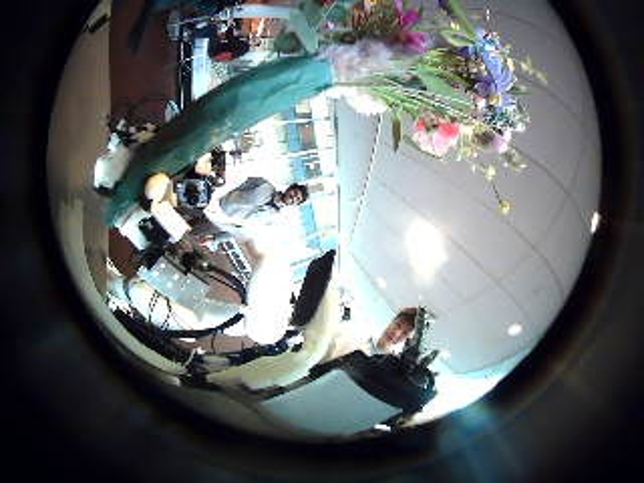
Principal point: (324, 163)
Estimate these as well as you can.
point (x=276, y=202) depth value - 1.25 m
